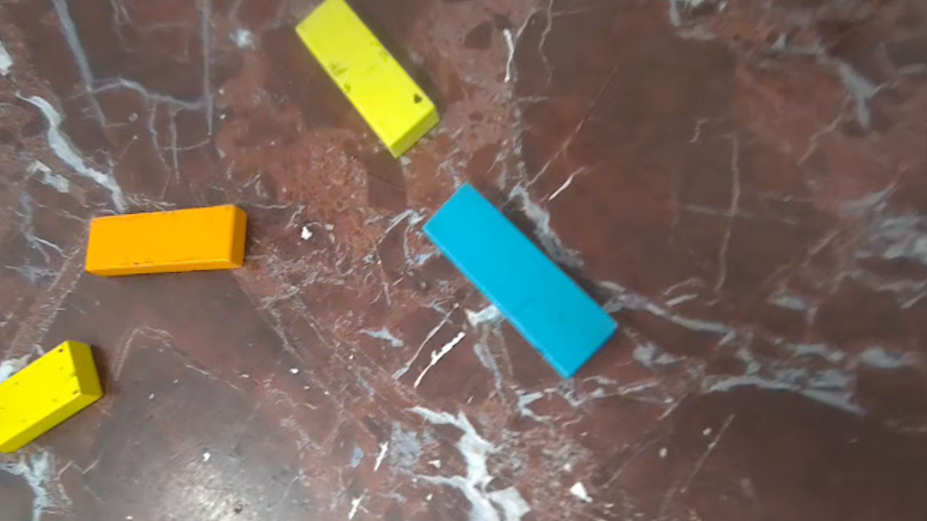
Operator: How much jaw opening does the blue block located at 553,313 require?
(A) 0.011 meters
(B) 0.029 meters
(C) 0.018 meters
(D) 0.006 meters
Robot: B
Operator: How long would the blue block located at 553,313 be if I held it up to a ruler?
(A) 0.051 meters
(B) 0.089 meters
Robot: B
